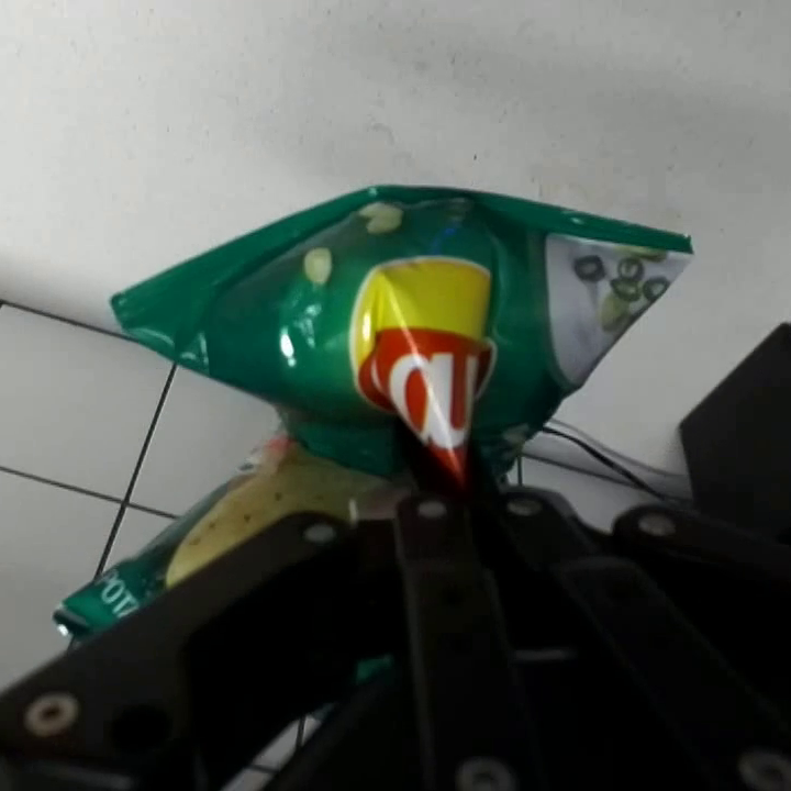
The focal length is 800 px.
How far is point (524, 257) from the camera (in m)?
0.157
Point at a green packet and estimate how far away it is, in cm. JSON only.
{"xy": [423, 305], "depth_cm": 15.1}
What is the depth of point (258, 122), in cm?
66.9
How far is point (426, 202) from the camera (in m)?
0.165
